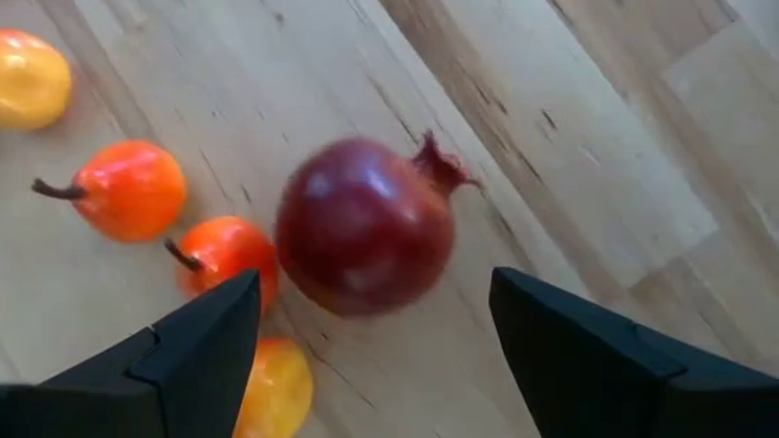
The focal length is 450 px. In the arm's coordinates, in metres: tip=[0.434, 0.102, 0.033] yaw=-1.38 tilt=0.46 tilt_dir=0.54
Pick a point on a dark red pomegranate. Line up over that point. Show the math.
Dark red pomegranate: pixel (366, 228)
Where the gripper would land: (385, 283)
Error right in the picture ≈ -0.004 m
Error up in the picture ≈ 0.013 m
Picture right, in the arm's axes = (cos(yaw), sin(yaw)) = (cos(-1.38), sin(-1.38)) = (0.190, -0.982)
Picture up, in the arm's axes = (-sin(yaw), cos(yaw)) = (0.982, 0.190)
Move = error right · picture right + error up · picture up = -0.004 · (0.190, -0.982) + 0.013 · (0.982, 0.190) = (0.012, 0.006) m
Target = tip + move = (0.434, 0.102) + (0.012, 0.006) = (0.446, 0.108) m
Distance to move = √(0.012² + 0.006²) = 0.013 m
Already lined up (within 0.02 m)? 0.013 < 0.02, so yes
